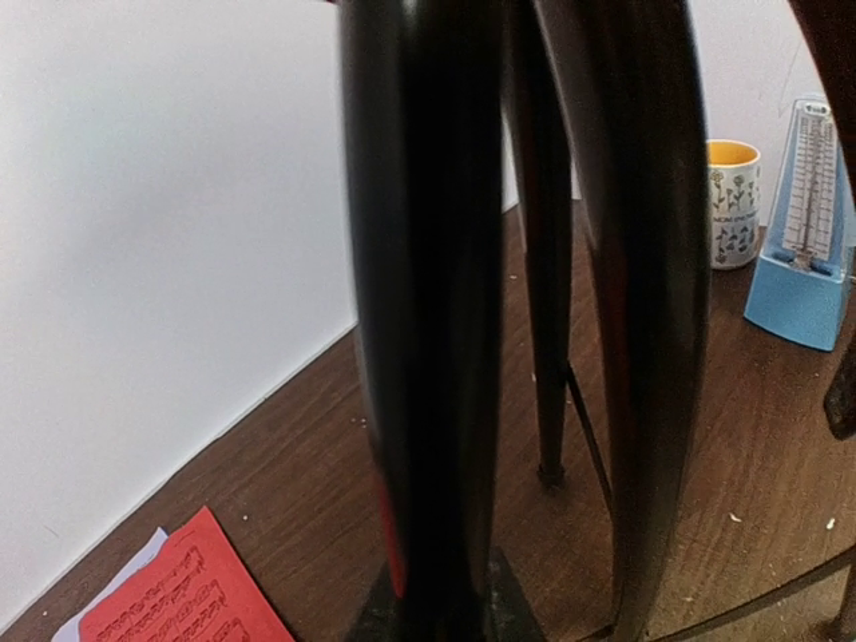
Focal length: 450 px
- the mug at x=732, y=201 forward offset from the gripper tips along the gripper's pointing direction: 318 mm
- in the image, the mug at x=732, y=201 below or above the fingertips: above
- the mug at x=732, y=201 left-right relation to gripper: right
